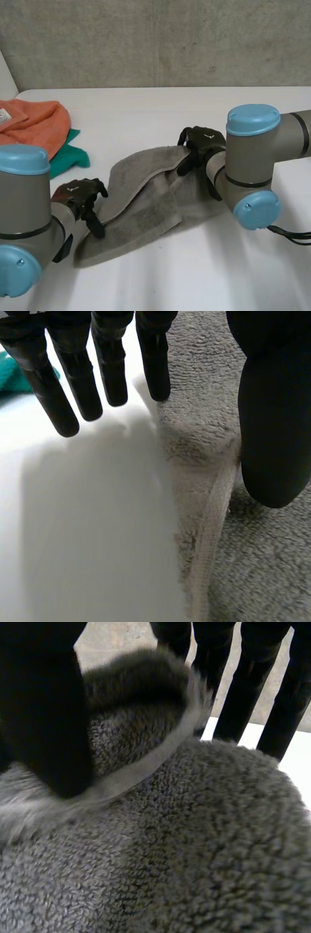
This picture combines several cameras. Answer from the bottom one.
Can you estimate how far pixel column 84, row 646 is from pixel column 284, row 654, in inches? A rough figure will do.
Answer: 18 in.
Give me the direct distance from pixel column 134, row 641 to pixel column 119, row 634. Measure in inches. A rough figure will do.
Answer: 2 in.
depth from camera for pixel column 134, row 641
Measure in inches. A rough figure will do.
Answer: 25 in.
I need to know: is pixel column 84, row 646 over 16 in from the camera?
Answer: Yes.
